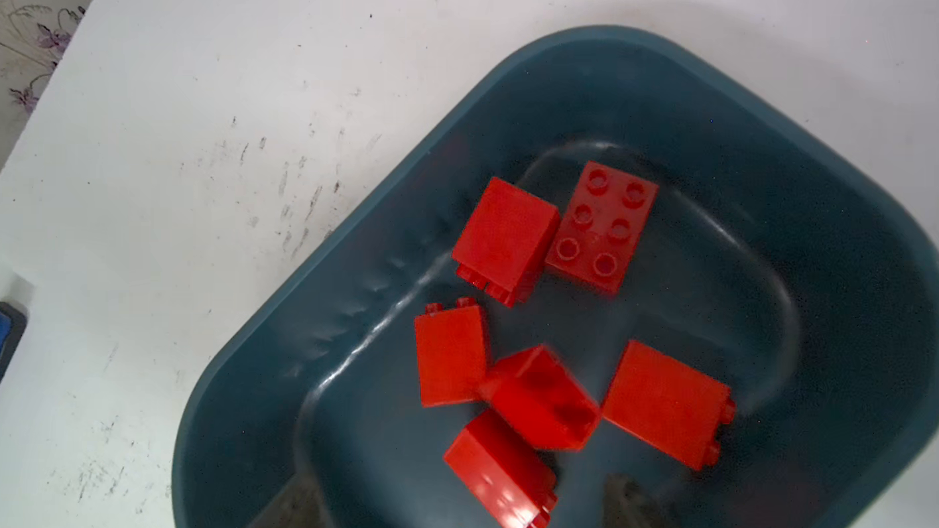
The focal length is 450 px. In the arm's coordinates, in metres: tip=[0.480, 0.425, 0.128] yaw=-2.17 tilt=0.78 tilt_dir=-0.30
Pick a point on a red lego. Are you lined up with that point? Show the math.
Red lego: at (498, 467)
Where the gripper would land, going straight down: (513, 439)
Error right in the picture ≈ -0.005 m
Error up in the picture ≈ -0.009 m
Picture right, in the arm's axes = (cos(yaw), sin(yaw)) = (cos(-2.17), sin(-2.17)) = (-0.564, -0.826)
Picture up, in the arm's axes = (-sin(yaw), cos(yaw)) = (0.826, -0.564)
Move = error right · picture right + error up · picture up = -0.005 · (-0.564, -0.826) + (-0.009) · (0.826, -0.564) = (-0.005, 0.009) m
Target = tip + move = (0.480, 0.425) + (-0.005, 0.009) = (0.475, 0.434) m
Length of the move = √((-0.005)² + 0.009²) = 0.010 m
Lined up (within 0.02 m)? 0.010 < 0.02, so yes
